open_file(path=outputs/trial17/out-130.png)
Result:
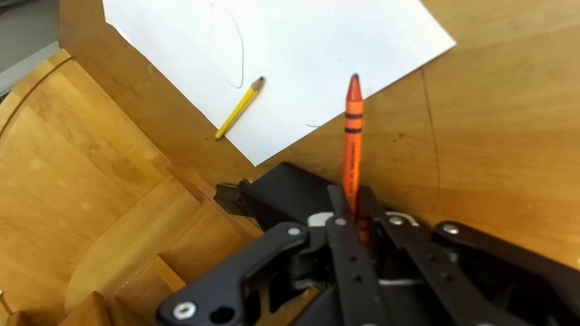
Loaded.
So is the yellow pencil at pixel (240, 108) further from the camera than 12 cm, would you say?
yes

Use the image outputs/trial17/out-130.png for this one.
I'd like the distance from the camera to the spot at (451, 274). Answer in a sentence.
The distance between the lens and the spot at (451, 274) is 9.0 cm.

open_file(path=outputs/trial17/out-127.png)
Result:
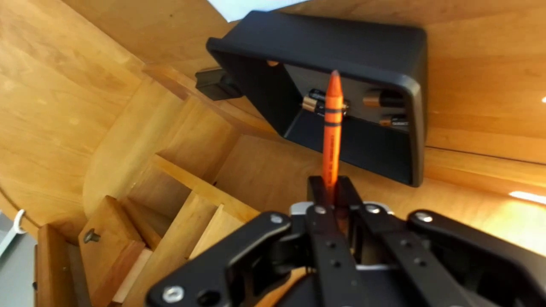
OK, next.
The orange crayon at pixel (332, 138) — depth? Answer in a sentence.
The orange crayon at pixel (332, 138) sits 14.8 cm from the camera.

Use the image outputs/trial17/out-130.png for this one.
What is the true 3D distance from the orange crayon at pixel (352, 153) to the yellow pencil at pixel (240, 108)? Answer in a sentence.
The orange crayon at pixel (352, 153) and the yellow pencil at pixel (240, 108) are 16.3 cm apart.

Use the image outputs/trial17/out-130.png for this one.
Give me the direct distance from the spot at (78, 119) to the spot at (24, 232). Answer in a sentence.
The estimated distance from the spot at (24, 232) to the spot at (78, 119) is 21.2 cm.

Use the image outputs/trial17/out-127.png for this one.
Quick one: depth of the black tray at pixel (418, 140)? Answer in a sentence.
In camera coordinates, the black tray at pixel (418, 140) has a depth of 21.7 cm.

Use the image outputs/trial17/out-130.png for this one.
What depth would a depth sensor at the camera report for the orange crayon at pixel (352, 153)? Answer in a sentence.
By my estimate, the orange crayon at pixel (352, 153) is 15.2 cm from the camera.

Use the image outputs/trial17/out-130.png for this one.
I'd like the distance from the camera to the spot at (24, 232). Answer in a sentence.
By my estimate, the spot at (24, 232) is 56.5 cm from the camera.

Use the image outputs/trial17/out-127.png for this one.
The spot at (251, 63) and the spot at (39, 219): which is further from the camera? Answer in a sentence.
Of the two, the spot at (251, 63) and the spot at (39, 219), the farther is the spot at (39, 219).

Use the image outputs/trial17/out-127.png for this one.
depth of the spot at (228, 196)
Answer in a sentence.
Along the camera's viewing axis, the spot at (228, 196) is 34.6 cm out.

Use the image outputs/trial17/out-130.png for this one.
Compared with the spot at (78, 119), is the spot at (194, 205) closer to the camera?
no

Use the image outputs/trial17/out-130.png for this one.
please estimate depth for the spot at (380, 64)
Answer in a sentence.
Measured from the camera, the spot at (380, 64) is 16.3 cm away.

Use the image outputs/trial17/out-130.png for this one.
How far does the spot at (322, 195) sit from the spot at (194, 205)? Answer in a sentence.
Measured point to point, the spot at (194, 205) and the spot at (322, 195) are 51.9 cm apart.

